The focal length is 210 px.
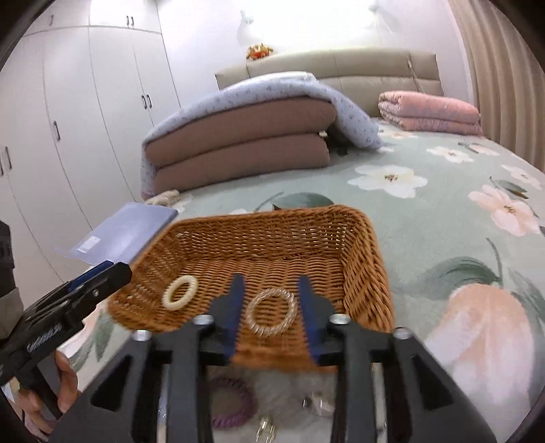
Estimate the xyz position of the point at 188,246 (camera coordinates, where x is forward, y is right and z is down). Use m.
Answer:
(0.310, -0.130, 0.030)

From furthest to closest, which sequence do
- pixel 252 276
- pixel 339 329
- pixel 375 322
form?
pixel 252 276, pixel 375 322, pixel 339 329

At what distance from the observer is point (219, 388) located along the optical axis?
0.483ft

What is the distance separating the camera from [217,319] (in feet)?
0.258

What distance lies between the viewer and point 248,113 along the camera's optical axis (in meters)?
0.533

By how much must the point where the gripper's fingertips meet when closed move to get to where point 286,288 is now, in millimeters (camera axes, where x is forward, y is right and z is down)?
(93, 16, 31)

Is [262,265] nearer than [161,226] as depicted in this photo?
Yes

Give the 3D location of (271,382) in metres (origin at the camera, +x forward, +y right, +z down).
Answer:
(0.149, 0.000, 0.138)

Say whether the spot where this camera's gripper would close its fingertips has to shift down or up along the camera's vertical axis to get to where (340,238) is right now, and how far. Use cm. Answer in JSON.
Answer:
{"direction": "up", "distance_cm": 2.3}

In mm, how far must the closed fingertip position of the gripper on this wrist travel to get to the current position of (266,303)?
88

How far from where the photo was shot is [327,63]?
1.165 meters

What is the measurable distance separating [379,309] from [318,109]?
548mm

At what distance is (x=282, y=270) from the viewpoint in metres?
0.250

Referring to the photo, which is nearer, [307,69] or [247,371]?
[247,371]

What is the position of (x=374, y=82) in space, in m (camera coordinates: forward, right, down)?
(1.156, 0.771, -1.086)

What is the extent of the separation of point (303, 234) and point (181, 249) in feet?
0.621

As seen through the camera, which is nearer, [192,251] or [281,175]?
[192,251]

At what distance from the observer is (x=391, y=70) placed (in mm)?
1072

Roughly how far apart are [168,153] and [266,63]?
1.244 meters

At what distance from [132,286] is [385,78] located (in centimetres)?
184.2

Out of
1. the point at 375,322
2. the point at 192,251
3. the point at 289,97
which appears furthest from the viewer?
the point at 289,97

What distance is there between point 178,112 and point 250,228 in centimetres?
53.1

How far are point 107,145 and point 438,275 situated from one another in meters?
1.610

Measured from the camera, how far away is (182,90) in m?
1.610

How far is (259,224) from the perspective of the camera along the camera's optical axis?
0.271 meters

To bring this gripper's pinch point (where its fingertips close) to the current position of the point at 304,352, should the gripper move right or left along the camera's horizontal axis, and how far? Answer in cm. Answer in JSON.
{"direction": "right", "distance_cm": 1.9}

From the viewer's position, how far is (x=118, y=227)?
41.7 cm
